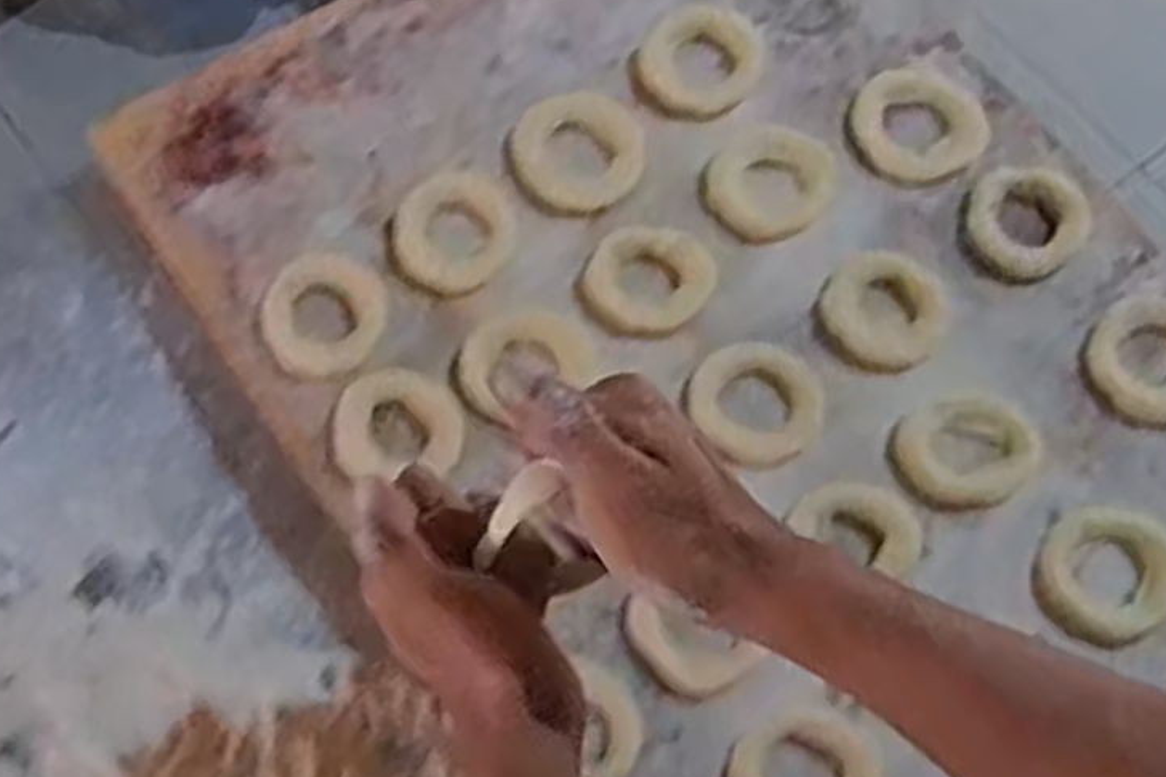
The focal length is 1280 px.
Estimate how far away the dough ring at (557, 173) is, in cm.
64.8
